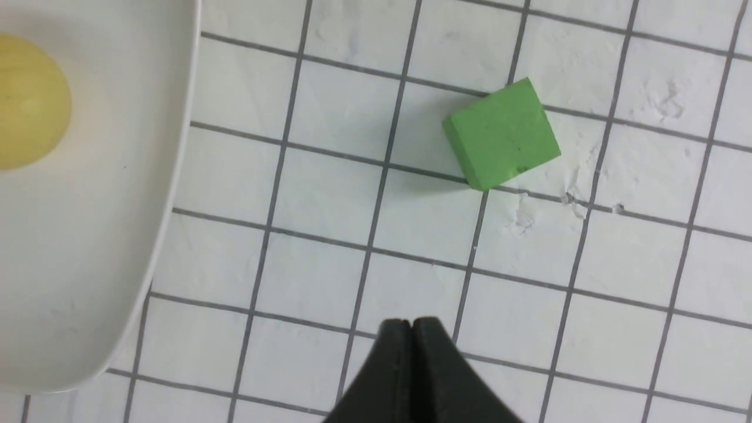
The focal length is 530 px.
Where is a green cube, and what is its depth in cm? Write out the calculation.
Pixel: (500, 134)
Edge pixels: (483, 98), (519, 174)
Size in the image = √((519 - 483)² + (174 - 98)²) = 84 px
Physical size ≈ 3.3 cm
Distance = focal length × physical size / size in the image = 530 × 3.3 / 84 = 20.8 cm
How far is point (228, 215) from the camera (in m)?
0.249
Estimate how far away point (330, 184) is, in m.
0.248
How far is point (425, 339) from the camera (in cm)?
10.2
